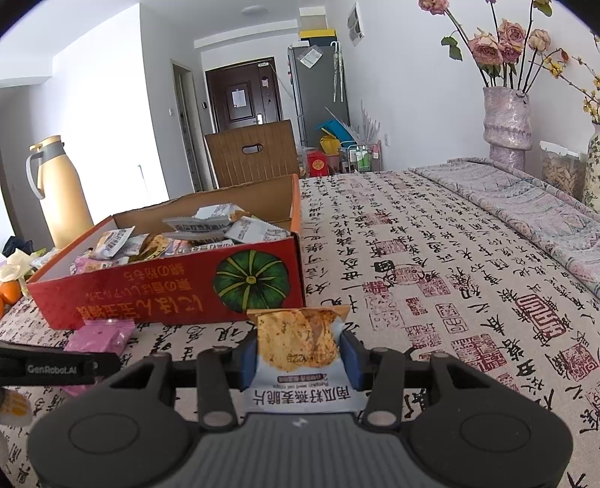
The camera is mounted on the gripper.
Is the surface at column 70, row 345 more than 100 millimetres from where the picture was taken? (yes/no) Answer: yes
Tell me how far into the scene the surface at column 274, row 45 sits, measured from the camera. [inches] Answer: 137.7
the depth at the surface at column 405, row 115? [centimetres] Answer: 133.9
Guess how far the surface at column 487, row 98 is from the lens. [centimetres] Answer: 46.1
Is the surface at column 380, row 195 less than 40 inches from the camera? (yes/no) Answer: yes
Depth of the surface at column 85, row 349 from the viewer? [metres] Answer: 0.181
